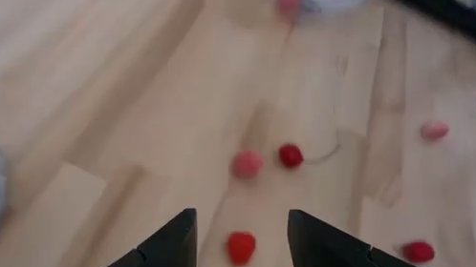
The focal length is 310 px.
A grasp on the red berry at pixel x=242, y=240 requires a jaw opening of about 0.9 inches.
In this image, the depth of the red berry at pixel x=242, y=240 is roughly 9.9 inches.
